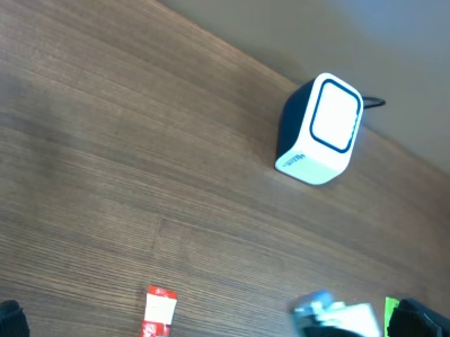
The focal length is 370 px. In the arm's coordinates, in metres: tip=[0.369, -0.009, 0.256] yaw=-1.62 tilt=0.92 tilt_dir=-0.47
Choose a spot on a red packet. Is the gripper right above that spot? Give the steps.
Red packet: at (160, 296)
Spot straight below the gripper: (59, 321)
Offset right in the picture ≈ 0.092 m
Offset up in the picture ≈ 0.026 m
Picture right, in the arm's axes = (cos(yaw), sin(yaw)) = (cos(-1.62), sin(-1.62)) = (-0.049, -0.999)
Picture up, in the arm's axes = (-sin(yaw), cos(yaw)) = (0.999, -0.049)
Move = offset right × picture right + offset up × picture up = 0.092 × (-0.049, -0.999) + 0.026 × (0.999, -0.049) = (0.021, -0.093) m
New position = tip + move = (0.369, -0.009) + (0.021, -0.093) = (0.390, -0.102) m
Distance to move = √(0.021² + (-0.093)²) = 0.095 m
Lined up (within 0.02 m)? 0.095 ≥ 0.02, so no
